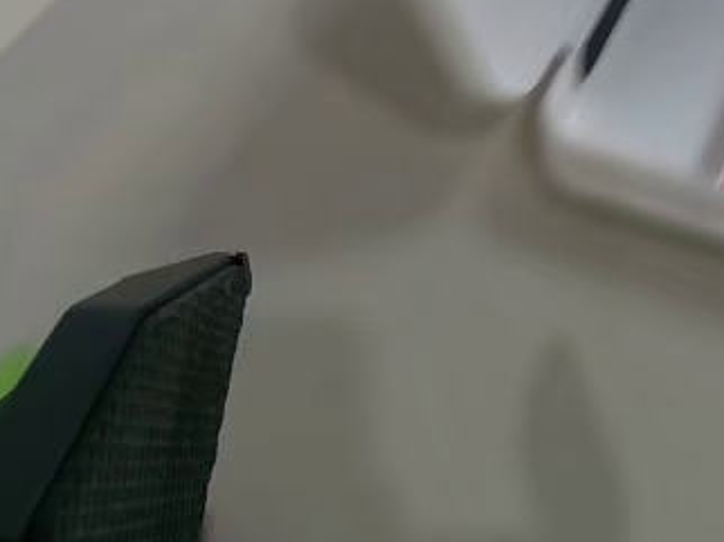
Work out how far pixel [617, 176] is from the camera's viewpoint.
20.9 centimeters.
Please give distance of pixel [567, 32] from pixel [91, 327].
18.5 centimeters.
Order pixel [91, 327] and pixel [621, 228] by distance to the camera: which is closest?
Pixel [91, 327].
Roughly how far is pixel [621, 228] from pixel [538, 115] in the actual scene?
3.9 centimeters.
